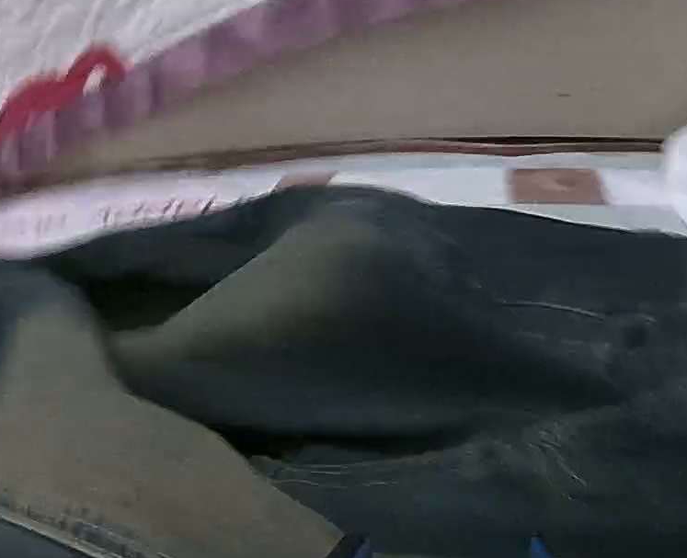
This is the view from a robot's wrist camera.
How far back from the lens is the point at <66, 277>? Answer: about 0.383 metres
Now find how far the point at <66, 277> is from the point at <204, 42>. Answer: about 0.254 metres
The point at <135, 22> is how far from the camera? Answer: about 0.553 metres
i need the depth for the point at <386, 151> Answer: about 0.580 metres
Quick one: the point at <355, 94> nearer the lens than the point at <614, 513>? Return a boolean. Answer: false
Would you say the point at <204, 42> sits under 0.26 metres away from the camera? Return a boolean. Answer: false
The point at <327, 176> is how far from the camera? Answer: about 0.565 metres
